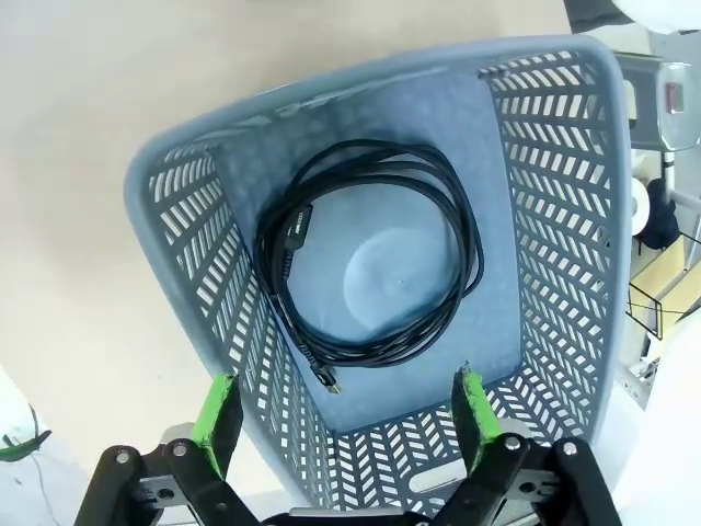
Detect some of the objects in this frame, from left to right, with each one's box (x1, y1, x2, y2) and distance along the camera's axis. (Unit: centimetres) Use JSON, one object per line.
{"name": "blue plastic basket", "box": [126, 36, 631, 514], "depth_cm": 21.9}
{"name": "coiled black cable", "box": [254, 139, 484, 392], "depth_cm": 26.1}
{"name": "white tape roll", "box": [631, 178, 650, 236], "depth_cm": 116.6}

